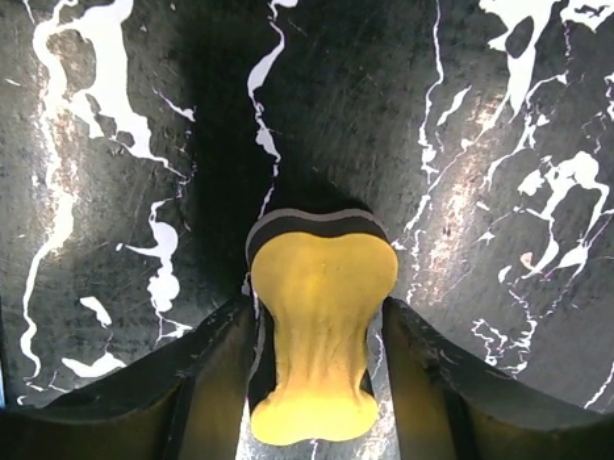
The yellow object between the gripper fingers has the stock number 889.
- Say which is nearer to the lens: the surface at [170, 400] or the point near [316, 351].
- The surface at [170, 400].
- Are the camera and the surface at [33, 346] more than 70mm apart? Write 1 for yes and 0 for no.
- 1
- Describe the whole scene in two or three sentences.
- A yellow object with a dark edge, narrow in the middle and wider at both ends, sits on a glossy black surface with white marble-like veins. Two dark gripper fingers reach in from the bottom of the view, one on each side of the object. Light reflects off the surface in a few places.
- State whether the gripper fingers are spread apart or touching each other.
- The gripper fingers are spread apart, with the yellow object between them.
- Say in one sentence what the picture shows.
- The picture shows a yellow and black object between two dark gripper fingers over a black surface with white veins.
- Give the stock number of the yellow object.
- Stock number 889
